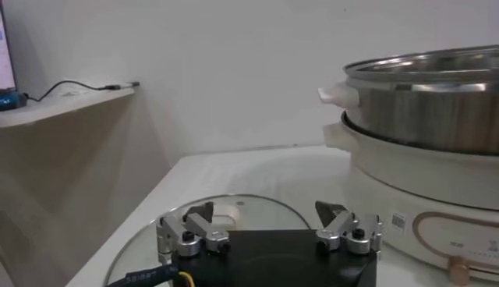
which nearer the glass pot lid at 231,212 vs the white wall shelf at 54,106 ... the glass pot lid
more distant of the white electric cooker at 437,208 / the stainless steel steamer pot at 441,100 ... the white electric cooker
